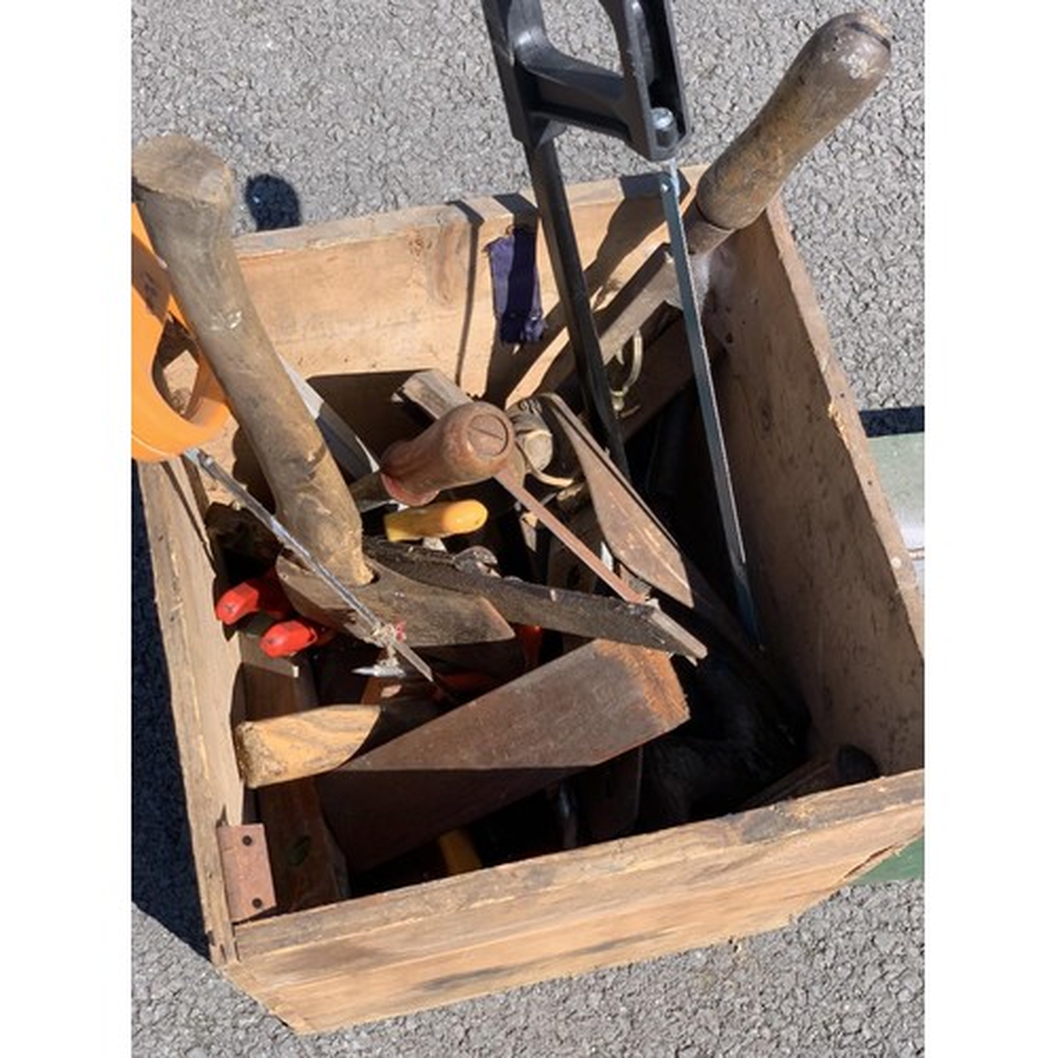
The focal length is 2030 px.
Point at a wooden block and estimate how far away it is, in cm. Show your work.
Pixel: (500, 750)
Endpoints: (331, 826), (673, 673)
Span in pixels = √((673 − 331)² + (826 − 673)²) = 375 px
True span ≈ 21.5 cm
Distance = focal length × true span ÷ span in pixels = 2030 × 21.5 ÷ 375 = 116.4 cm
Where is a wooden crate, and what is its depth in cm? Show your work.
Pixel: (794, 570)
Endpoints: (521, 982), (623, 183)
Span in pixels = √((623 − 521)² + (982 − 183)²) = 805 px
True span ≈ 48.1 cm
Distance = focal length × true span ÷ span in pixels = 2030 × 48.1 ÷ 805 = 121.3 cm
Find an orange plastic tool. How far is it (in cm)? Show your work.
Pixel: (144, 348)
Endpoints: (134, 204), (178, 453)
Span in pixels = √((178 − 134)² + (453 − 204)²) = 253 px
True span ≈ 12.4 cm
Distance = focal length × true span ÷ span in pixels = 2030 × 12.4 ÷ 253 = 99.5 cm
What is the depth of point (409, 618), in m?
1.191
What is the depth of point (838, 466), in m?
1.203
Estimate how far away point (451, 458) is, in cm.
110.8
